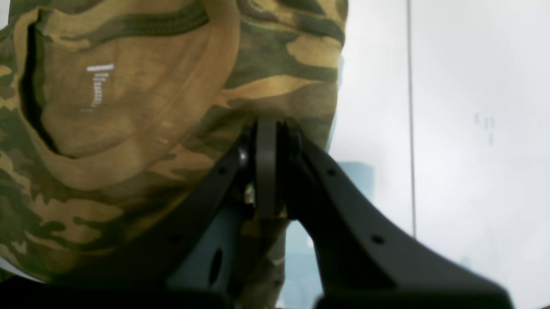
white table pixel	(472, 129)
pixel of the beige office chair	beige office chair not found
